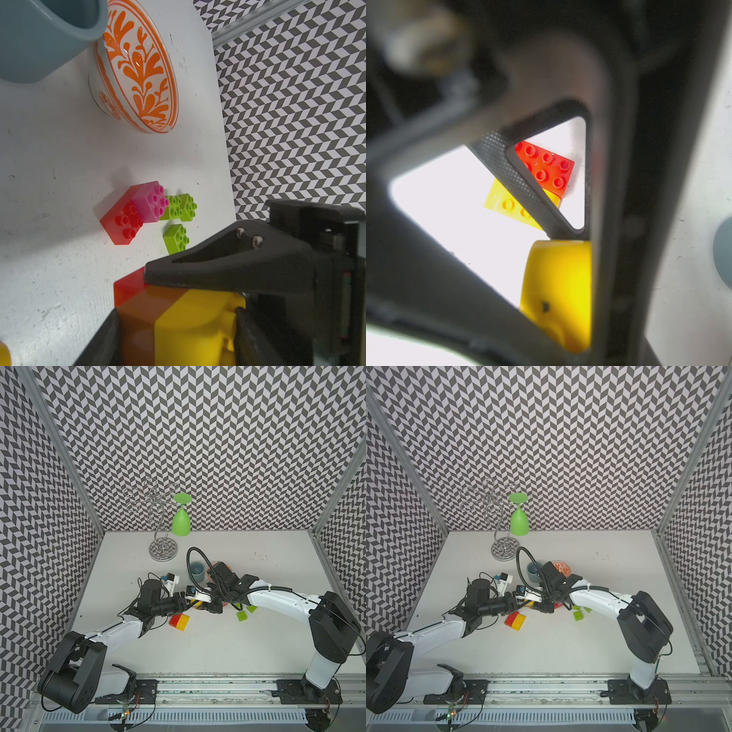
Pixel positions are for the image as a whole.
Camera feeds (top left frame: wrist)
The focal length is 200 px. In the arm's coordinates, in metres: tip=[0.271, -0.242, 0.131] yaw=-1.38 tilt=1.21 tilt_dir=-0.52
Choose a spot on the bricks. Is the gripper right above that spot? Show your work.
Bricks: at (123, 221)
Spot straight below the gripper: (36, 297)
Gap right in the image ≈ 0.060 m
Gap up in the image ≈ 0.061 m
Image right, in the arm's axes = (cos(yaw), sin(yaw)) = (cos(-1.38), sin(-1.38)) = (0.190, -0.982)
Image up, in the arm's axes = (-sin(yaw), cos(yaw)) = (0.982, 0.190)
Move = gap right · image right + gap up · image up = 0.060 · (0.190, -0.982) + 0.061 · (0.982, 0.190) = (0.071, -0.047) m
New position = tip + move = (0.271, -0.242) + (0.071, -0.047) = (0.342, -0.289) m
Length of the move = √(0.071² + (-0.047)²) = 0.085 m
Lined up (within 0.02 m)? 0.085 ≥ 0.02, so no
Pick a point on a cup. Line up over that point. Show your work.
Cup: at (9, 38)
Spot straight below the gripper: (36, 297)
Gap right in the image ≈ -0.067 m
Gap up in the image ≈ 0.129 m
Image right, in the arm's axes = (cos(yaw), sin(yaw)) = (cos(-1.38), sin(-1.38)) = (0.190, -0.982)
Image up, in the arm's axes = (-sin(yaw), cos(yaw)) = (0.982, 0.190)
Move = gap right · image right + gap up · image up = -0.067 · (0.190, -0.982) + 0.129 · (0.982, 0.190) = (0.114, 0.090) m
New position = tip + move = (0.271, -0.242) + (0.114, 0.090) = (0.385, -0.152) m
Length of the move = √(0.114² + 0.090²) = 0.145 m
Lined up before moving (within 0.02 m)? 0.145 ≥ 0.02, so no
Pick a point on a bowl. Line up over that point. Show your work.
Bowl: at (143, 72)
Spot straight below the gripper: (36, 297)
Gap right in the image ≈ 0.057 m
Gap up in the image ≈ 0.230 m
Image right, in the arm's axes = (cos(yaw), sin(yaw)) = (cos(-1.38), sin(-1.38)) = (0.190, -0.982)
Image up, in the arm's axes = (-sin(yaw), cos(yaw)) = (0.982, 0.190)
Move = gap right · image right + gap up · image up = 0.057 · (0.190, -0.982) + 0.230 · (0.982, 0.190) = (0.237, -0.012) m
New position = tip + move = (0.271, -0.242) + (0.237, -0.012) = (0.508, -0.254) m
Length of the move = √(0.237² + (-0.012)²) = 0.237 m
Lined up before moving (within 0.02 m)? 0.237 ≥ 0.02, so no
